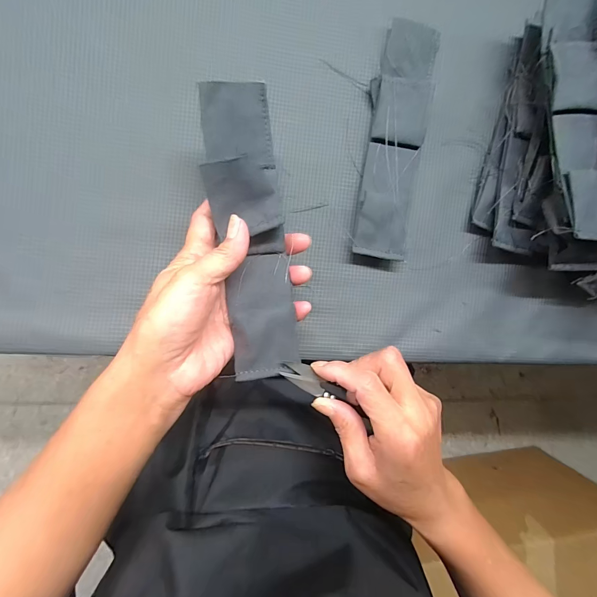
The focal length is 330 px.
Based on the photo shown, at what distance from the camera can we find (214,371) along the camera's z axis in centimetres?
20.9

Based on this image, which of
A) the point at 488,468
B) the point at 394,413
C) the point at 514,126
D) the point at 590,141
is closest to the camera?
the point at 394,413

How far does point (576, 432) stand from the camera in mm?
1242

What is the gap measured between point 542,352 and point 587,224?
0.147 m

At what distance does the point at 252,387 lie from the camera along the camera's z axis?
1.132 ft

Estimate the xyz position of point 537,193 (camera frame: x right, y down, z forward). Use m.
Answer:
(0.195, -0.086, 0.268)

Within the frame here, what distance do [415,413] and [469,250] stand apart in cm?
17.7

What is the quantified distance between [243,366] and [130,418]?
0.072 m

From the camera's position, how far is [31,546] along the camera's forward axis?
0.180 m

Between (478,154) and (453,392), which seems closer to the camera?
(478,154)

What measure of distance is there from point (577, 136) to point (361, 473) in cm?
28.8

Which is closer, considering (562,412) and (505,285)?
(505,285)

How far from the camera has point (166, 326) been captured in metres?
0.179

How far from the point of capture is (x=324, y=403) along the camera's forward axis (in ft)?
0.740

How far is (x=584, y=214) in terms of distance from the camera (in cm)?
23.4

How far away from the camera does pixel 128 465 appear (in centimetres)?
19.6

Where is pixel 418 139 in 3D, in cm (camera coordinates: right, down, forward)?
(10.1, -13.3, 27.6)

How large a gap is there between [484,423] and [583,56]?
1264 millimetres

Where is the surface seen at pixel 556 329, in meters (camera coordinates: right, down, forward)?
(0.255, 0.031, 0.327)

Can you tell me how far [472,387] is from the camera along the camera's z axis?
119.6 cm

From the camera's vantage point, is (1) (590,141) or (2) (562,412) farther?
(2) (562,412)

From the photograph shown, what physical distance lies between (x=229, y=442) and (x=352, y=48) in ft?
1.191

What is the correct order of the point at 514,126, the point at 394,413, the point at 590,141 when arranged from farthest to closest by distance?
the point at 514,126 > the point at 590,141 > the point at 394,413
